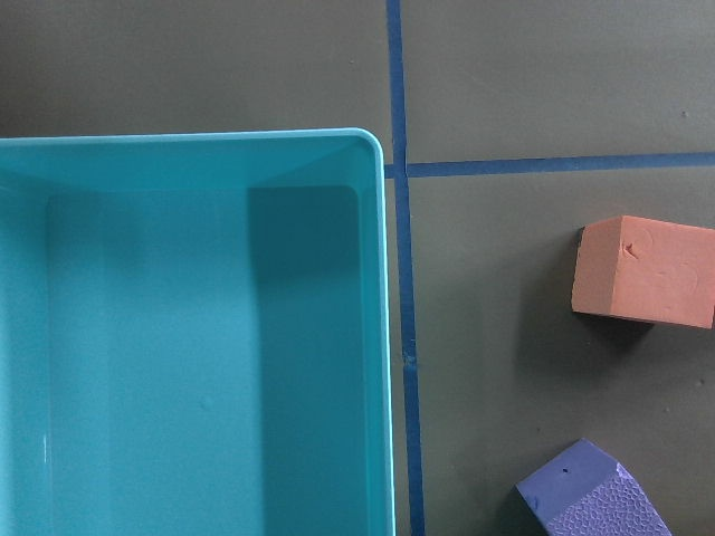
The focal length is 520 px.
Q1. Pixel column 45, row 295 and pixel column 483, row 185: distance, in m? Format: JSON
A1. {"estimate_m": 0.319}

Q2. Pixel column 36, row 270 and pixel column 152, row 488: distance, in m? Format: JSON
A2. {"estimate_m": 0.172}

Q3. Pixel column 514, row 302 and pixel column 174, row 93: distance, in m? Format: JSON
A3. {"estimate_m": 0.284}

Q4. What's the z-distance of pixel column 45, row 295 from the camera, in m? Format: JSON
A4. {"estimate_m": 0.364}

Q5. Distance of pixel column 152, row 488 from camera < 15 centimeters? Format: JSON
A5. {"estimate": false}

